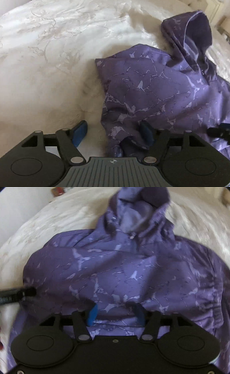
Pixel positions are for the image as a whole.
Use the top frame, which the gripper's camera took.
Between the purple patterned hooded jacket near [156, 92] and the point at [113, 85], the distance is 6 cm.
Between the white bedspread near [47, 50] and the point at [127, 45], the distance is 15 cm.
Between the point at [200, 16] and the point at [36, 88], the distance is 50 cm.
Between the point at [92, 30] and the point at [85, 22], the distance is 4 cm.
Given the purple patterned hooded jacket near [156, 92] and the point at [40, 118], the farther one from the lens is the purple patterned hooded jacket near [156, 92].
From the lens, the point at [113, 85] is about 15 cm away.
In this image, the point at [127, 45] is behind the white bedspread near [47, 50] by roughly 6 cm.
